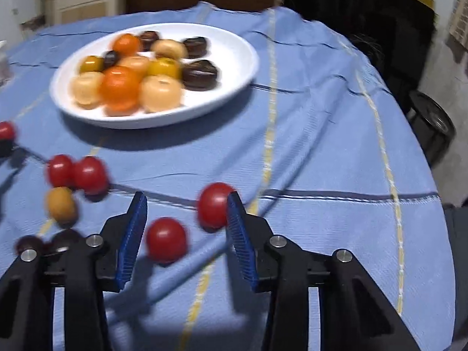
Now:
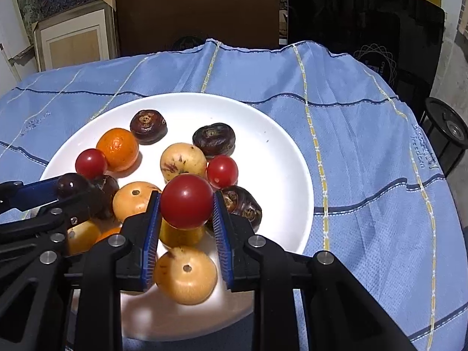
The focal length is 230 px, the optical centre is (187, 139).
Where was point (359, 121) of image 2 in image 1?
[313, 54]
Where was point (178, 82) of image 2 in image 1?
hidden
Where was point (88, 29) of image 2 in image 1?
[99, 1]
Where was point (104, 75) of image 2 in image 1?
[116, 22]
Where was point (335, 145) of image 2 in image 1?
[289, 62]
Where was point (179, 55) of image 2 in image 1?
[178, 12]
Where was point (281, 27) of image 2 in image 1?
hidden
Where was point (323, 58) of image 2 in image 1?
[295, 20]
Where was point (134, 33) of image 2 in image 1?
[141, 7]
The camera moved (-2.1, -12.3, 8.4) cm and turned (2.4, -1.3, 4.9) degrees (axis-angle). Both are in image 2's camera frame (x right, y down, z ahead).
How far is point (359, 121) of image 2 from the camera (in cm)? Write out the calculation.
In image 1: (313, 54)
Lens distortion: too large to triangulate
Estimated depth ≈ 24.3 cm
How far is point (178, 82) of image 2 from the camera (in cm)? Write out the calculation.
In image 1: hidden, so can't triangulate
Estimated depth ≈ 36.5 cm
